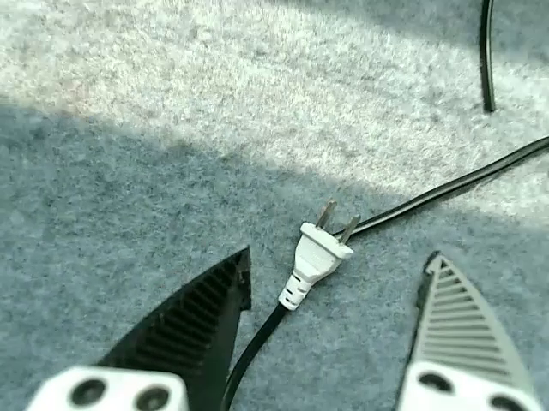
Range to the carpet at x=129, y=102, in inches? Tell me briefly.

The carpet at x=129, y=102 sits 6.7in from the camera.

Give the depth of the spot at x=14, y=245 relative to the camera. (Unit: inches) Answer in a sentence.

From where the picture was taken, the spot at x=14, y=245 is about 6.5in away.

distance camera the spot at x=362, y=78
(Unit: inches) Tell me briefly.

The spot at x=362, y=78 lies at roughly 7.3in from the camera.

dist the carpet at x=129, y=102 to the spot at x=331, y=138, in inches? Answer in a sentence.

The estimated distance from the spot at x=331, y=138 to the carpet at x=129, y=102 is 3.6in.

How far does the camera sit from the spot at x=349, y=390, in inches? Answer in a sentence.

In this image, the depth of the spot at x=349, y=390 is roughly 7.2in.

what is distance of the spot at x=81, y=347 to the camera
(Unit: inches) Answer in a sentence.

The image puts the spot at x=81, y=347 at a depth of 6.6in.

